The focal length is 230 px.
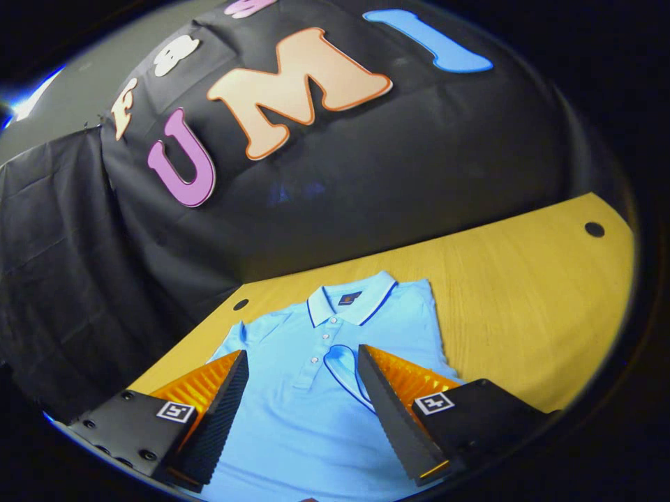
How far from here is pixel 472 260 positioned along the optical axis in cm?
33.7

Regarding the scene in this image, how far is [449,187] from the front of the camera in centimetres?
38.5

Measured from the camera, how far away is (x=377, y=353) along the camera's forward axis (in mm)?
133

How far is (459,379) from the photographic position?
0.164m

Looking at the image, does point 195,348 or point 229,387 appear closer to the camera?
point 229,387

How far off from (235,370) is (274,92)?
52.7 cm

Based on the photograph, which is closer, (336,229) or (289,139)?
(289,139)

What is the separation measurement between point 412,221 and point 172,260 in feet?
2.763

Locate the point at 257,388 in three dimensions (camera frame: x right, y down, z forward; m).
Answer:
(-0.101, 0.224, 0.248)

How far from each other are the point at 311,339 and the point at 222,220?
44.2cm

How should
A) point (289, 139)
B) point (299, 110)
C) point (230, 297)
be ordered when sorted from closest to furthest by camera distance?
point (299, 110), point (289, 139), point (230, 297)

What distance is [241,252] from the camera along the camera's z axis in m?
0.610

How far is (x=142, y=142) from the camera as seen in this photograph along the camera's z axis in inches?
17.59

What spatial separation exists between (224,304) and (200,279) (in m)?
0.178

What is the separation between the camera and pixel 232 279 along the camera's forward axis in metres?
0.688

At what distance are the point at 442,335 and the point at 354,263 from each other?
32.1 centimetres

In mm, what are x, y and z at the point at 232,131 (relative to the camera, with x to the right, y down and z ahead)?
(-224, -322, 412)

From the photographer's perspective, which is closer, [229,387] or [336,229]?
[229,387]

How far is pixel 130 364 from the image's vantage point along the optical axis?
50.0 centimetres

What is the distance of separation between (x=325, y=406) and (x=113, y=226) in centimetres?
105.4

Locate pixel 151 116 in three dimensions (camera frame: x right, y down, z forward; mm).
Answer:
(-547, -501, 390)

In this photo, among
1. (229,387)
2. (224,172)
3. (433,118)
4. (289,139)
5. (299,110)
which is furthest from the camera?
(224,172)

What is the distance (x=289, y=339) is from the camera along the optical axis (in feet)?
1.142
